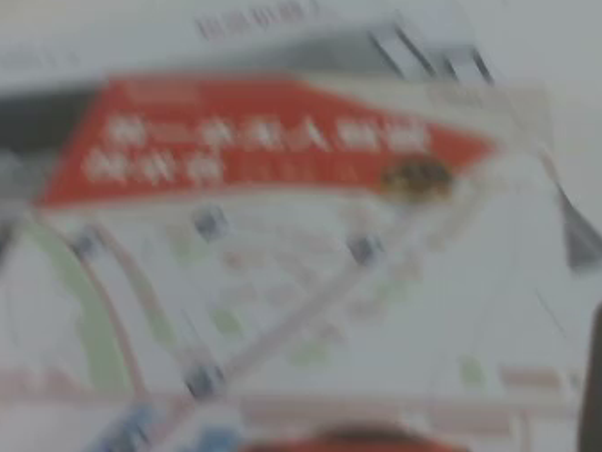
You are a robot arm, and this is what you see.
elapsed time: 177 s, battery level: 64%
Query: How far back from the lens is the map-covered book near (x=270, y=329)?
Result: 30.9 centimetres
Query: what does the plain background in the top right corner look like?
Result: pale, greyish white
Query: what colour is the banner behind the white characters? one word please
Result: red
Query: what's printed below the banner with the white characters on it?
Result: a street map
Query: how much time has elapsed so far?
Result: 177 seconds have elapsed.
